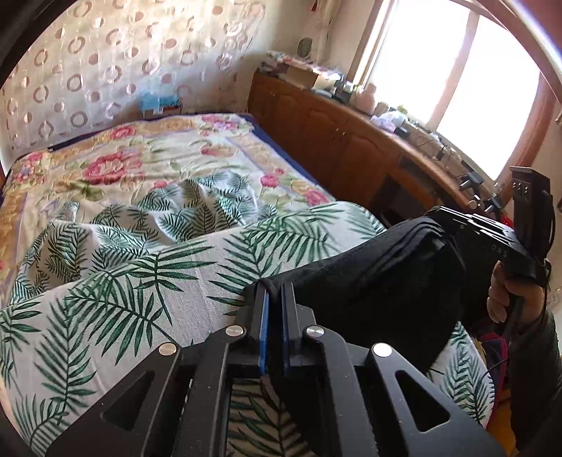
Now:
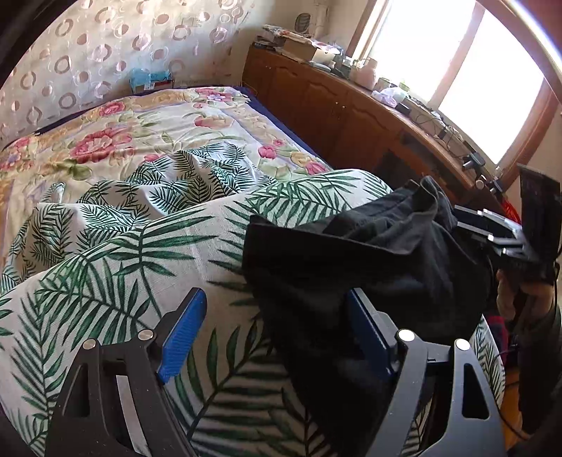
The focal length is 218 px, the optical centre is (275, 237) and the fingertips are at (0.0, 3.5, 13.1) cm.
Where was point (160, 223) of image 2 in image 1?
[172, 251]
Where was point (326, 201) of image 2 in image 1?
[309, 233]
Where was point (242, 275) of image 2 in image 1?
[235, 293]
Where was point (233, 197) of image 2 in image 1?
[230, 229]
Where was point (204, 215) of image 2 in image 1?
[206, 245]
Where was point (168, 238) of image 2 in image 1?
[177, 262]
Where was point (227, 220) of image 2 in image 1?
[224, 250]
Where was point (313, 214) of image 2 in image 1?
[296, 244]
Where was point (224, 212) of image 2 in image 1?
[223, 243]
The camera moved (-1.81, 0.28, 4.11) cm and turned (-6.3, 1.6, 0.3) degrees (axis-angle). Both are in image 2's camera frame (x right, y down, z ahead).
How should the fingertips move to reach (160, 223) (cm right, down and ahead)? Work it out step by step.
Match in image 1: (172, 251)
Lens distortion: too large to triangulate
Depth by eye: about 14.3 cm
Right of the camera: about -8.4 cm
Down from the camera: about -1.0 cm
Offset = (right, down, depth) - fingertips = (-8.4, -1.0, 14.3) - (0.0, 3.5, 13.1) = (-8.4, -4.5, 1.2) cm
Would closing now pinch that exact spot? no
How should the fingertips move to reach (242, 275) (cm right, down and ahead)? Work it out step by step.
Match in image 1: (235, 293)
Lens distortion: too large to triangulate
Depth by eye: about 13.9 cm
Right of the camera = (x - centre x) * depth / focal length = (242 - 275) * 13.9 / 218 = -2.1 cm
Down from the camera = (y - centre y) * depth / focal length = (275 - 237) * 13.9 / 218 = 2.4 cm
Offset = (right, down, depth) - fingertips = (-2.1, 2.4, 13.9) - (0.0, 3.5, 13.1) = (-2.1, -1.1, 0.8) cm
Would closing now pinch that exact spot? maybe
